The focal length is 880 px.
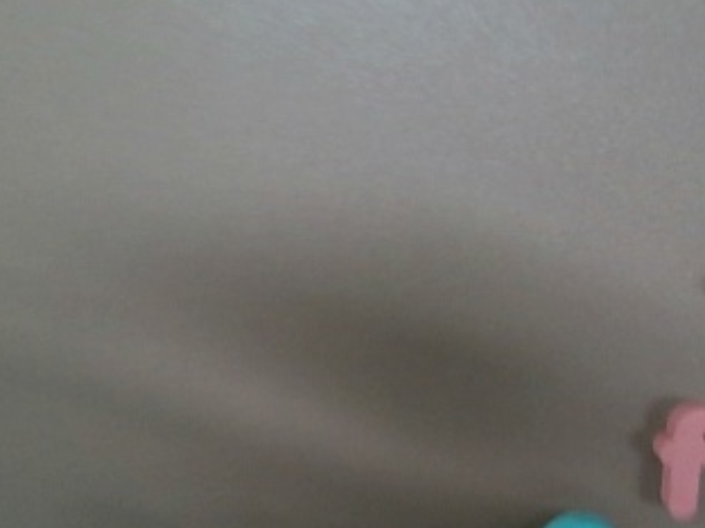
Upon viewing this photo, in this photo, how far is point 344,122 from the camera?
0.773 feet

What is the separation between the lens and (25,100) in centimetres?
24.0

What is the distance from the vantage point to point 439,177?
0.774ft

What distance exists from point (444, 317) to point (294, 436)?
55 mm

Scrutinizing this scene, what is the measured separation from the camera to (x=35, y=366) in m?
0.252

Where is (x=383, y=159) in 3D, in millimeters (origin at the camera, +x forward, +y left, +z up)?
(236, -9, 28)

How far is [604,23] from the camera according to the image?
22.7cm

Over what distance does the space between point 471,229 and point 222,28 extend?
8.3 centimetres

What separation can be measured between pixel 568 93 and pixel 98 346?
0.478 feet

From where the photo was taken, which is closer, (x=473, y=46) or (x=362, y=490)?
(x=473, y=46)

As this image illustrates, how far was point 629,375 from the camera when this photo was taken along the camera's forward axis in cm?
24.1

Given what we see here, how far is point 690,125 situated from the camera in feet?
0.752

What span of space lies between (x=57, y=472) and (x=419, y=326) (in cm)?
11.3

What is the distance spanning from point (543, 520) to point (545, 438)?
0.083 ft

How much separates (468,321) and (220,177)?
0.255ft

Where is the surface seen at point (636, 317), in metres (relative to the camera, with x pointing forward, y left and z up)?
(0.238, -0.079, -0.015)

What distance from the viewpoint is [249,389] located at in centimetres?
24.8

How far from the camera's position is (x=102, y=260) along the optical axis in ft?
0.806

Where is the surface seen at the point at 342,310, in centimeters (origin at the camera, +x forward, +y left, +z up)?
(24.3, 0.2, -1.3)
